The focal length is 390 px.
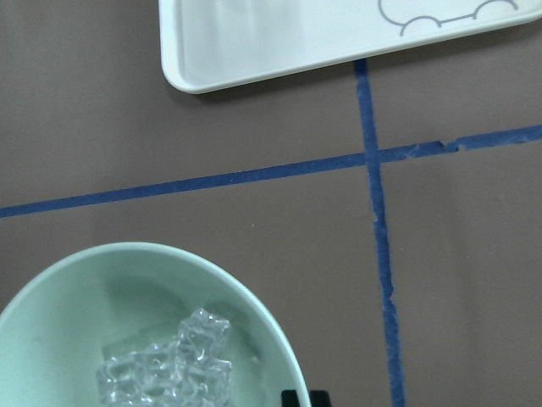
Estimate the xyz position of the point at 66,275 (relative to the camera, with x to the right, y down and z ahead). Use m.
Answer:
(-0.096, 0.034, 0.183)

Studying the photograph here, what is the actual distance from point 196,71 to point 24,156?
20.5 cm

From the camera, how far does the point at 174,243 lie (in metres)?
0.337

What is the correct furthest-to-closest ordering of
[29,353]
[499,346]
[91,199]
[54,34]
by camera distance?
[54,34], [91,199], [499,346], [29,353]

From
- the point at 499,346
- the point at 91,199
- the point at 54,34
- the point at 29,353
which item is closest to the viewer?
the point at 29,353

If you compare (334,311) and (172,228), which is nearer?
(334,311)

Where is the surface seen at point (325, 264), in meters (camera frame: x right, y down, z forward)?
(0.041, 0.048, 0.299)

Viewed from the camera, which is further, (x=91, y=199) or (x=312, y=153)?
(x=91, y=199)

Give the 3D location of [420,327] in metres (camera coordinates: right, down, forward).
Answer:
(0.104, 0.088, 0.276)

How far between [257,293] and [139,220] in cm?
12.6

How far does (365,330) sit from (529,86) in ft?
0.675

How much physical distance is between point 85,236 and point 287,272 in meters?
0.197

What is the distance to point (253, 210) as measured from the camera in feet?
1.047

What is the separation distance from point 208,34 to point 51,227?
23.5cm

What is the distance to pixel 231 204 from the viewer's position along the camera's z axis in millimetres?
325

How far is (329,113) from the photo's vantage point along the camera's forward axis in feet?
1.009

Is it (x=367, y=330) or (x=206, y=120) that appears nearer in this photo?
(x=367, y=330)

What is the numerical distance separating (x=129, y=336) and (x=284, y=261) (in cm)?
14.0

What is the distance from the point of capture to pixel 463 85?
0.281 meters

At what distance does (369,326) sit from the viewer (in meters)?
0.285

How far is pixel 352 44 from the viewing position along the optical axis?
0.998 ft

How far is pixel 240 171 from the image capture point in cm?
32.6

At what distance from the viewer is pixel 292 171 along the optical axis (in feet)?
1.025
